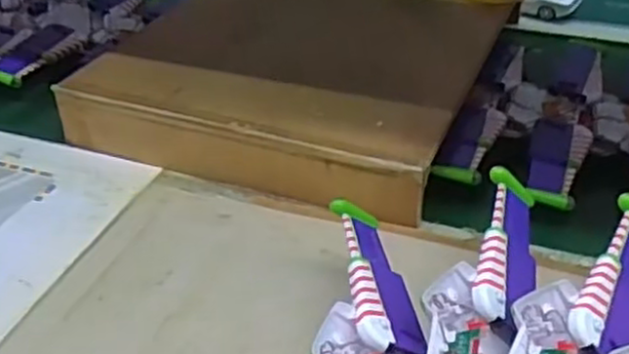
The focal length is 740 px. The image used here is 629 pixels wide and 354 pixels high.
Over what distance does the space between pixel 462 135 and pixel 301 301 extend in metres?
0.258

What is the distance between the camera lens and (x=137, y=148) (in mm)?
684

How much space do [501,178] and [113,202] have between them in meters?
0.333

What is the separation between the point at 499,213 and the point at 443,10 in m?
0.350

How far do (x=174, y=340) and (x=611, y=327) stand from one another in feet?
0.928

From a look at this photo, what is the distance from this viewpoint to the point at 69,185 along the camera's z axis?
66.6 cm

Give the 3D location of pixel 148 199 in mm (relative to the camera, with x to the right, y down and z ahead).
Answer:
(-144, 19, 649)

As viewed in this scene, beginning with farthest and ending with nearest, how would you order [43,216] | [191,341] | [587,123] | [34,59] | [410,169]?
[34,59], [587,123], [43,216], [410,169], [191,341]

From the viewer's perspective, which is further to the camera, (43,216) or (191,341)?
(43,216)

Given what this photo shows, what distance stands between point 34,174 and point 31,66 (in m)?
0.188

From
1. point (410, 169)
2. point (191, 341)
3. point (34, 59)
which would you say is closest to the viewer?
point (191, 341)

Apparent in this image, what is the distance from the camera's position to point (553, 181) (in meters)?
0.621

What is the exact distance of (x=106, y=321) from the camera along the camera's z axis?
0.528m

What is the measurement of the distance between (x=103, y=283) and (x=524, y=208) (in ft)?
1.029

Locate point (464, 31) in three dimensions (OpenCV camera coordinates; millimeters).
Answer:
(152, -147, 739)

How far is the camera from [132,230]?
2.012 feet

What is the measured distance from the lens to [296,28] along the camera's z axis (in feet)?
2.793

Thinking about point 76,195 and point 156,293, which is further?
point 76,195

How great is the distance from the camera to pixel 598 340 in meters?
0.416

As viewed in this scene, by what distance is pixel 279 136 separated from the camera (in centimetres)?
61.8

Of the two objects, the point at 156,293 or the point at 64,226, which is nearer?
the point at 156,293

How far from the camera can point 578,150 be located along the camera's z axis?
2.165ft

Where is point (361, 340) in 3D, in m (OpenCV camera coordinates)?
(0.027, 0.095, 0.433)
